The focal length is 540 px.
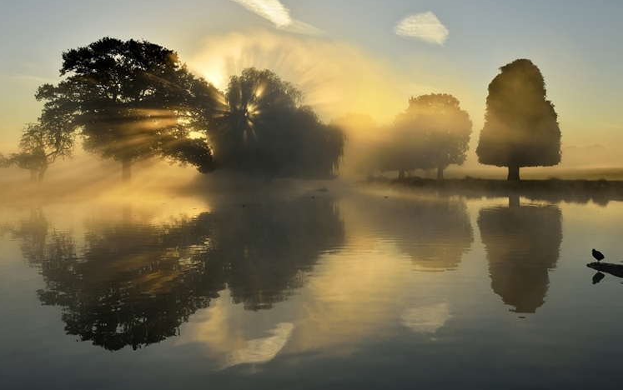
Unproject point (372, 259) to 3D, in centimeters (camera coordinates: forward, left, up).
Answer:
(1535, -175, -184)

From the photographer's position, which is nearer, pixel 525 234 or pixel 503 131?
pixel 525 234

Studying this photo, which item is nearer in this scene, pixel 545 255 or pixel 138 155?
pixel 545 255

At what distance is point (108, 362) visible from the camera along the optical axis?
24.6 feet

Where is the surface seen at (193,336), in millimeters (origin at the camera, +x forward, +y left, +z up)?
(8482, 1810, -2181)

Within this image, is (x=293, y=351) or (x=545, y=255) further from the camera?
(x=545, y=255)

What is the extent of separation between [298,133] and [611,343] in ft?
203

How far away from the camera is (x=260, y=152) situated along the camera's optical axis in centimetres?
6507

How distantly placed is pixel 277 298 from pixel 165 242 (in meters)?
10.7

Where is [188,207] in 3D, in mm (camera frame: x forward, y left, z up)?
(43525, 9835, -946)

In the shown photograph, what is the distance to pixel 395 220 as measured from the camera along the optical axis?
90.1 feet

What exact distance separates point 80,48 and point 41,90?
18.5ft

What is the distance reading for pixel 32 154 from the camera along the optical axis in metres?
71.7

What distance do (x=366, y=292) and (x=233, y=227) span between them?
15.0 metres

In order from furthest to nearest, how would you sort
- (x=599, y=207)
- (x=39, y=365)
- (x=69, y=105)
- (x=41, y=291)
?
(x=69, y=105) > (x=599, y=207) > (x=41, y=291) > (x=39, y=365)

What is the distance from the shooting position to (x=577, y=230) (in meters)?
21.2

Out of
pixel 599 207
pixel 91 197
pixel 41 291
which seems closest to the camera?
pixel 41 291

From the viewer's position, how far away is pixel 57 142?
54.4m

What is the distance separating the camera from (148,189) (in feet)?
231

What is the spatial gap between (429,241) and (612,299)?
28.9 ft

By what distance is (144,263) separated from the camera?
1554cm

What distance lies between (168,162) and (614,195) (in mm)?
43606

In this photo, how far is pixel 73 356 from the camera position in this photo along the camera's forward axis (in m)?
7.78
